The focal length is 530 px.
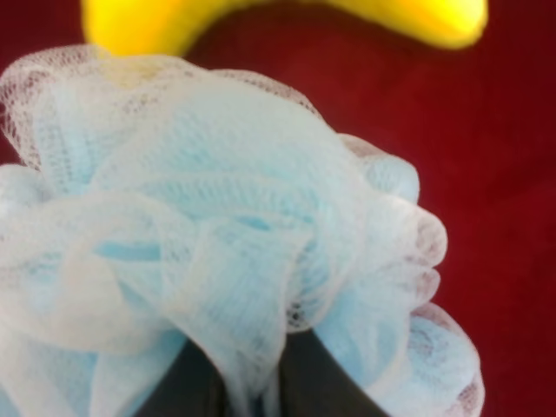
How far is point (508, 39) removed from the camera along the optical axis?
231 mm

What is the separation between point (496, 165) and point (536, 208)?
24 mm

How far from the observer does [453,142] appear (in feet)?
0.76

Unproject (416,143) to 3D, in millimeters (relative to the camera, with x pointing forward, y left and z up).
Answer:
(234, -58, 33)

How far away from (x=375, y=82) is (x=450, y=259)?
8.5cm

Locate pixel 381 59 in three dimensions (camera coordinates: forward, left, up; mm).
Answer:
(240, -44, 72)

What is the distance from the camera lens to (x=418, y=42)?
238mm

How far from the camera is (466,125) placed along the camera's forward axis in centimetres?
23.1

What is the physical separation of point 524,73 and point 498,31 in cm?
2.1

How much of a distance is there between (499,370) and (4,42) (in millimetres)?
275

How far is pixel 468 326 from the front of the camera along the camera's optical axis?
0.22m

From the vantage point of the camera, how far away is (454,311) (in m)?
0.22

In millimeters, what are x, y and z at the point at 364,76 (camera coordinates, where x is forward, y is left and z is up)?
(241, -36, 64)

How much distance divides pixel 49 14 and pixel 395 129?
0.18 metres

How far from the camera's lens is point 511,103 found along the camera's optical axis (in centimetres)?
22.9

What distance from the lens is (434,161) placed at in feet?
0.76

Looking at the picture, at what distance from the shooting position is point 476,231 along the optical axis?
22.7 centimetres

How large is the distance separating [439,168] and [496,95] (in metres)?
0.04
